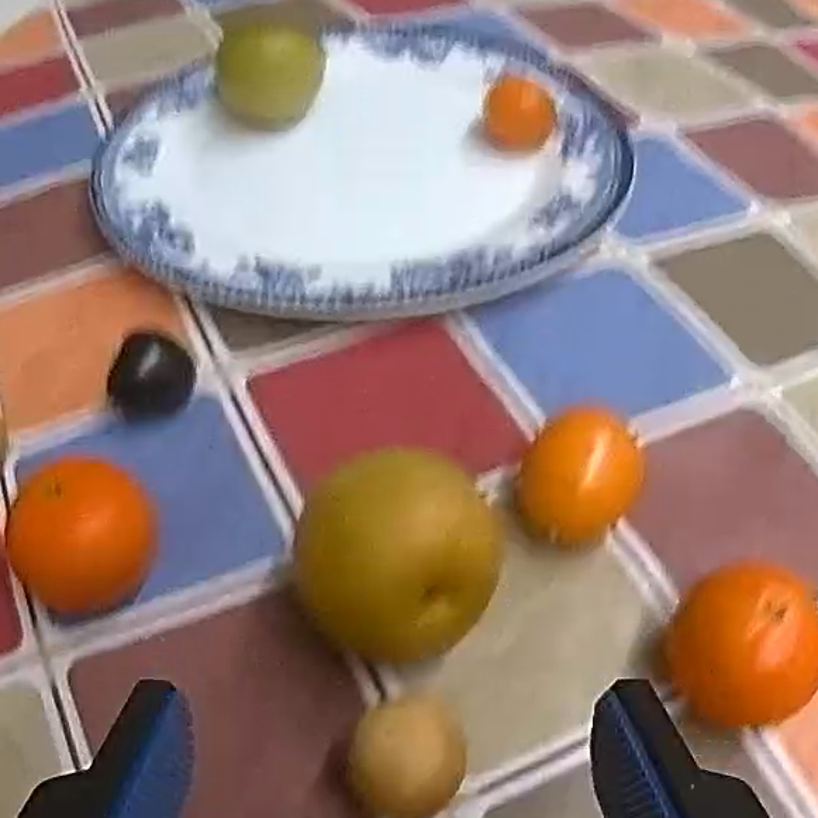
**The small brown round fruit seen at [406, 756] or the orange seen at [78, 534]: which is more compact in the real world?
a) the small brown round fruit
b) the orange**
a)

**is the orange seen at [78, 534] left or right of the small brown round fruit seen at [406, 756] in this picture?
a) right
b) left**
b)

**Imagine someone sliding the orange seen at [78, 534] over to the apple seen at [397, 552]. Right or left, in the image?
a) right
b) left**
a)

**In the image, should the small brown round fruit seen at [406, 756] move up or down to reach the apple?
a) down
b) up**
b)

